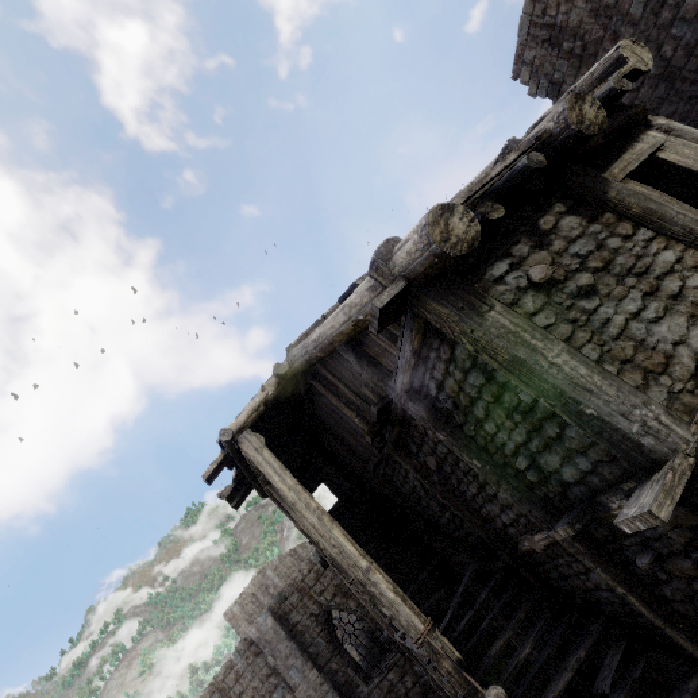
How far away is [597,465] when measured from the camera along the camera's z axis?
173 inches

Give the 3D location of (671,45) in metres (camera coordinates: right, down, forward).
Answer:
(9.19, -8.61, 13.04)

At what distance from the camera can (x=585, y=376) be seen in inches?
152

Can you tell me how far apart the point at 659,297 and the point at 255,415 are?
24.3ft

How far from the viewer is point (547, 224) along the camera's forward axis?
5274 millimetres

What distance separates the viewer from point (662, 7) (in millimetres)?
12565

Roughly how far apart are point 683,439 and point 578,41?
52.9ft

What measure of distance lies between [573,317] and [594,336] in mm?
284

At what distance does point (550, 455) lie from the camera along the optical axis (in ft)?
16.1

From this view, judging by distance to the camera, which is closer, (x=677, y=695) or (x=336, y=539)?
(x=677, y=695)

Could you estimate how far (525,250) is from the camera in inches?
199

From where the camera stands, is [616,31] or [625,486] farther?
[616,31]

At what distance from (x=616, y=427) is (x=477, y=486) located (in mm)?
3657

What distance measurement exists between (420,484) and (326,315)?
4.47 meters

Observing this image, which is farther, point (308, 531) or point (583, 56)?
point (583, 56)

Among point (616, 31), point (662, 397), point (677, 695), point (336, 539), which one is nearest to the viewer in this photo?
point (662, 397)

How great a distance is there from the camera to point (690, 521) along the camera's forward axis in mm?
3748

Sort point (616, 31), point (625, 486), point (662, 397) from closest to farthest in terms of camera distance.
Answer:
point (662, 397) < point (625, 486) < point (616, 31)

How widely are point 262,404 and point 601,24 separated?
50.1 ft

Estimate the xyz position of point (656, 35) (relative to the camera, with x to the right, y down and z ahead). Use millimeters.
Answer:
(8814, -8934, 13120)

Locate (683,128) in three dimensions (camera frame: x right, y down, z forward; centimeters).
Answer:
(470, -307, 637)

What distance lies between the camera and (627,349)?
4171 mm

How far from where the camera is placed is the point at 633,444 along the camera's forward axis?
142 inches
